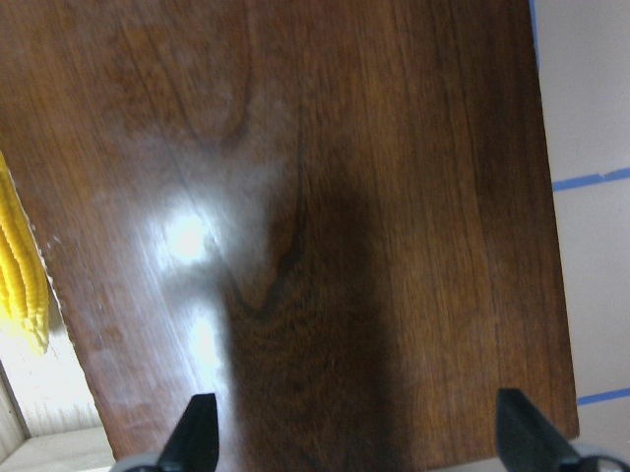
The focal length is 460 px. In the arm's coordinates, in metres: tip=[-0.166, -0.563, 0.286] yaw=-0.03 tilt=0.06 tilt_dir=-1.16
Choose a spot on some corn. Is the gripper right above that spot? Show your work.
Corn: at (23, 275)
Spot straight below the gripper: (338, 320)
Gap right in the image ≈ -0.198 m
Gap up in the image ≈ 0.015 m
Image right, in the arm's axes = (cos(yaw), sin(yaw)) = (cos(-0.03), sin(-0.03)) = (1.000, -0.030)
Image up, in the arm's axes = (-sin(yaw), cos(yaw)) = (0.030, 1.000)
Move = gap right × image right + gap up × image up = -0.198 × (1.000, -0.030) + 0.015 × (0.030, 1.000) = (-0.198, 0.021) m
New position = tip + move = (-0.166, -0.563) + (-0.198, 0.021) = (-0.364, -0.542) m
Distance to move = √((-0.198)² + 0.021²) = 0.199 m
Lined up (within 0.02 m)? 0.199 ≥ 0.02, so no
